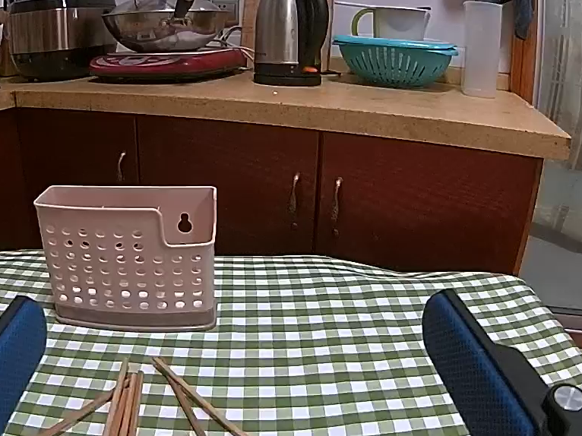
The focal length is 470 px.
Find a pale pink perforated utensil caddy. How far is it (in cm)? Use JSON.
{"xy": [129, 253], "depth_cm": 45.4}
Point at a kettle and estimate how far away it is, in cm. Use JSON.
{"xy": [294, 9], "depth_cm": 92.1}
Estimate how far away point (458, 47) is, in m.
1.10
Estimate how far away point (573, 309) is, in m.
1.34
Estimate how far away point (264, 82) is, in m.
0.99
